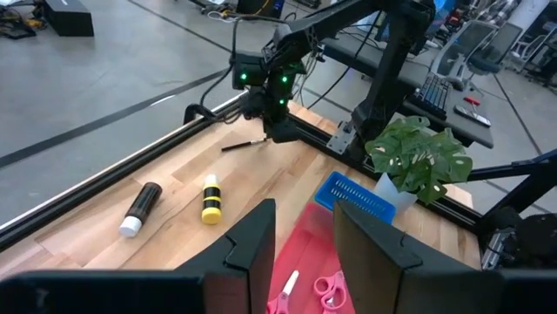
Can you estimate how far pixel <184, 254> is from pixel <114, 64>? [meters] Just the number.

2.63

camera to pixel <26, 105> distance pls
[meters] Just the number.

1.82

What is the distance between the camera and pixel <357, 140>? [meters] Just the number.

0.76

For this photo, is pixel <114, 64> or pixel <198, 66> closer to the camera?

pixel <114, 64>

